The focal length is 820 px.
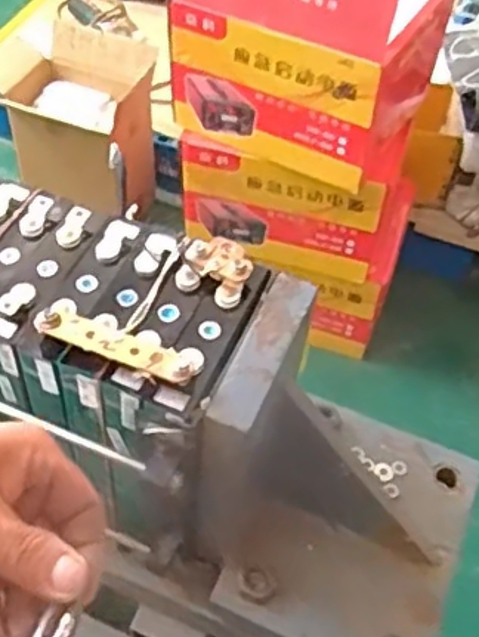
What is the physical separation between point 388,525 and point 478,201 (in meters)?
1.24

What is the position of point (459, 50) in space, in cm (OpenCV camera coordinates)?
(47.4, -57.9, 177.3)

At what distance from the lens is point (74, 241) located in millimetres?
577

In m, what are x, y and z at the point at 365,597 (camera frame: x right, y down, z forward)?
(0.093, 0.206, 0.629)

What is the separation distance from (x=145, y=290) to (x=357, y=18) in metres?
0.74

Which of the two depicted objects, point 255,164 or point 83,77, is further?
point 83,77

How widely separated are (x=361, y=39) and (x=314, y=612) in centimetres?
82.0

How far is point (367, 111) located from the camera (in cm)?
121.2

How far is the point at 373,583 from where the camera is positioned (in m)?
0.63

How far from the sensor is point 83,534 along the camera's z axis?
0.40 m

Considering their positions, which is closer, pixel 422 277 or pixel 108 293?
pixel 108 293

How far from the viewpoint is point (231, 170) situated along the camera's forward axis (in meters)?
1.42

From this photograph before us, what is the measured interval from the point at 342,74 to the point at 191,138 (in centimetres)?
33.2

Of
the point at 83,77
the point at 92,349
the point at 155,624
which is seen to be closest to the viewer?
the point at 92,349

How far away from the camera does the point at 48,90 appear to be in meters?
1.76

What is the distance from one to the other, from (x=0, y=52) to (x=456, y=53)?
3.500ft

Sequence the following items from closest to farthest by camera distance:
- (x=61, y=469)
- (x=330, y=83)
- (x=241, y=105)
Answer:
(x=61, y=469) → (x=330, y=83) → (x=241, y=105)

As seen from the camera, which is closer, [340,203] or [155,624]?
[155,624]

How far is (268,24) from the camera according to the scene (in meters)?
1.19

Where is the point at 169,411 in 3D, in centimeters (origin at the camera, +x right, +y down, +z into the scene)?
(-4.3, 5.6, 50.3)

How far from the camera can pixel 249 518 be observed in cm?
65.4

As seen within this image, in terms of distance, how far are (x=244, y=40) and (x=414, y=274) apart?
0.79m

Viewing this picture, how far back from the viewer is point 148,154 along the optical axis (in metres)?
1.82
